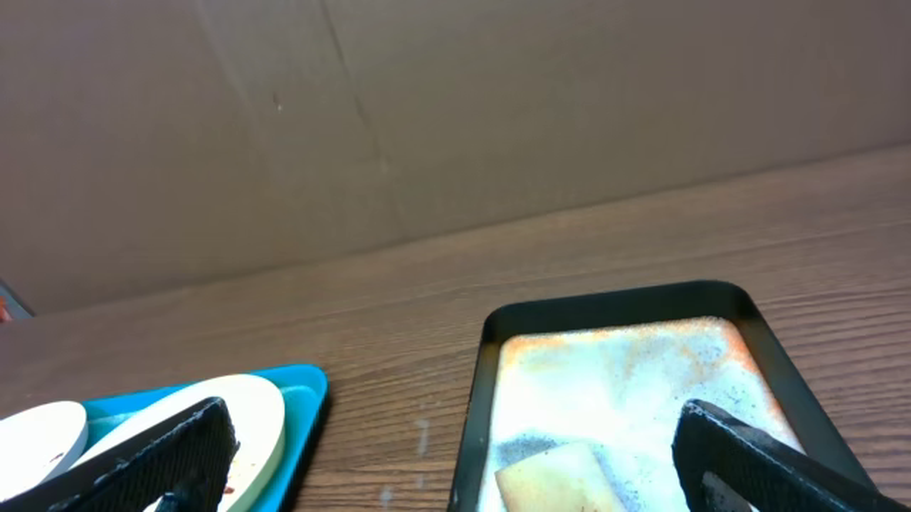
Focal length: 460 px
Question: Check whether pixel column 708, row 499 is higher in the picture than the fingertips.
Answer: no

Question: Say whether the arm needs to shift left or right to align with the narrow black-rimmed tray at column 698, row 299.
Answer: right

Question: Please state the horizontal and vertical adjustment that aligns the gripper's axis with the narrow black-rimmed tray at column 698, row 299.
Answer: right by 0.184 m, down by 0.103 m

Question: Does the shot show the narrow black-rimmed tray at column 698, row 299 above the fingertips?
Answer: yes

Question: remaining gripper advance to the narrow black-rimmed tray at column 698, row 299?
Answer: 0.229 m

